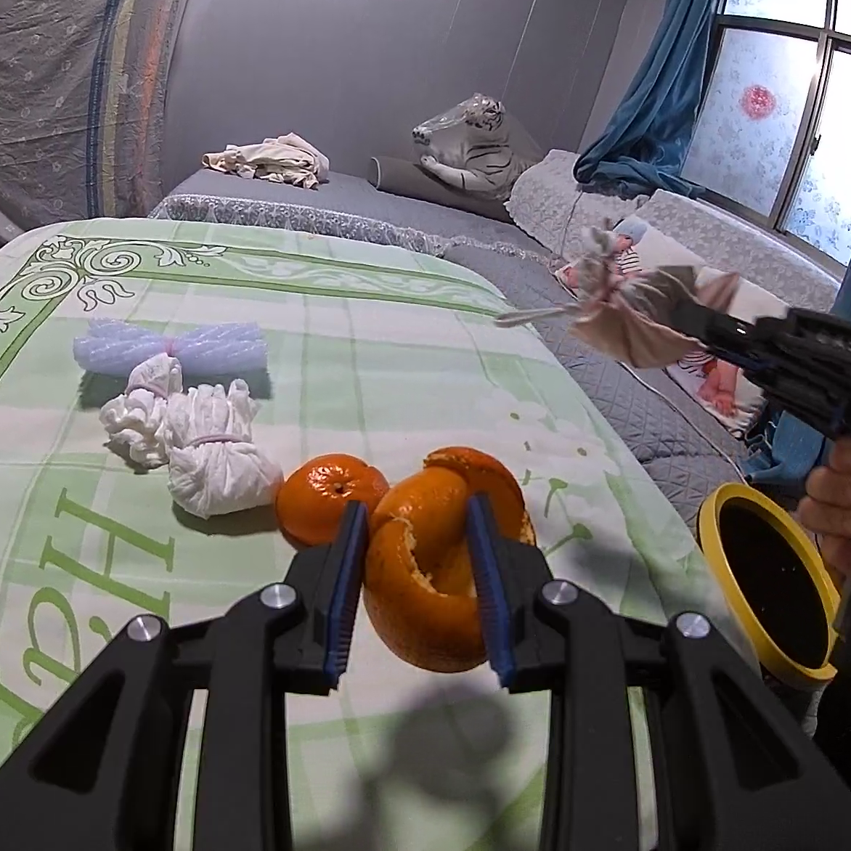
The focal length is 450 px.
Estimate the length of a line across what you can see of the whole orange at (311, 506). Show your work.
True span ≈ 6.0 cm
Edges: (280, 530), (368, 464)
Apparent span = √((368 − 280)² + (530 − 464)²) = 110 px
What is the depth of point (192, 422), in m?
0.231
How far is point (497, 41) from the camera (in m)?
1.761
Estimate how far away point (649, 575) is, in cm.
26.0
